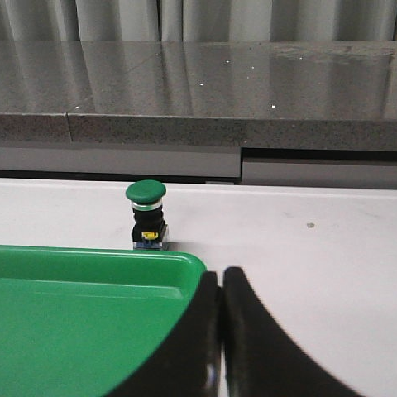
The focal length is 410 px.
The approach-axis offset between the TCP and the green button at pixel 146,212 is 252mm.
The green button at pixel 146,212 lies to the gripper's left.
